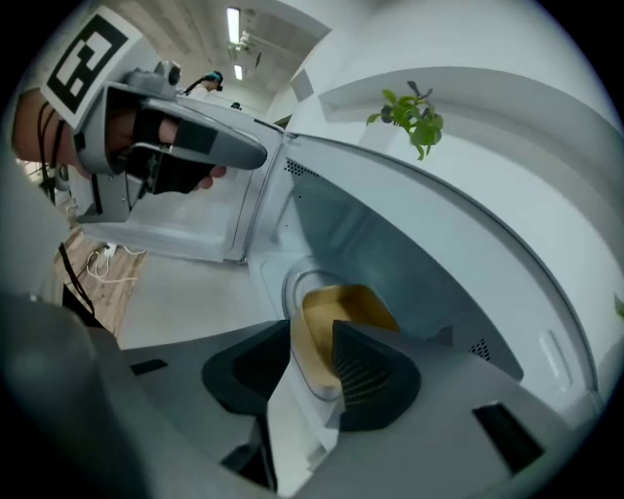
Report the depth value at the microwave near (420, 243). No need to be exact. It's roughly 6 cm from the lens.
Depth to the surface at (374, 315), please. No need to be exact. About 21 cm.
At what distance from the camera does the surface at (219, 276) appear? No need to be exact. Close to 24 cm.
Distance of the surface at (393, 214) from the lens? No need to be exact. It's roughly 7 cm from the lens.
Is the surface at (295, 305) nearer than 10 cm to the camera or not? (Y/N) N
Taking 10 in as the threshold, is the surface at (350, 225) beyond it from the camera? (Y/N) Y
